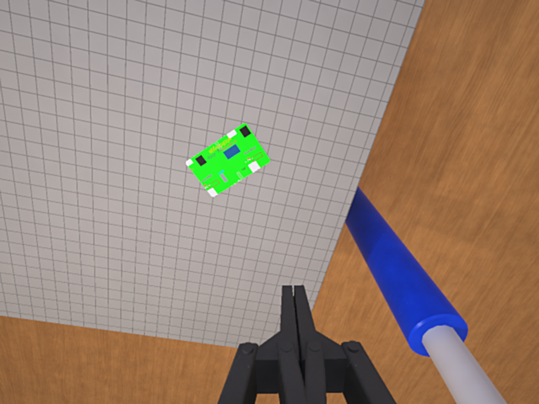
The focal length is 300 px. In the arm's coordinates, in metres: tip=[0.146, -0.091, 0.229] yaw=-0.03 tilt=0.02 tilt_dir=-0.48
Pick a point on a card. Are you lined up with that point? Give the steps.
Card: at (228, 160)
Where the gripper would land: (276, 168)
Offset right in the picture ~ -0.056 m
Offset up in the picture ~ 0.012 m
Picture right, in the arm's axes = (cos(yaw), sin(yaw)) = (cos(-0.03), sin(-0.03)) = (1.000, -0.030)
Picture up, in the arm's axes = (-sin(yaw), cos(yaw)) = (0.030, 1.000)
Move = offset right * picture right + offset up * picture up = -0.056 * (1.000, -0.030) + 0.012 * (0.030, 1.000) = (-0.056, 0.014) m
Target = tip + move = (0.146, -0.091) + (-0.056, 0.014) = (0.090, -0.077) m
Distance to move = sqrt((-0.056)**2 + 0.014**2) = 0.058 m
Lined up (within 0.02 m)? 0.058 >= 0.02, so no
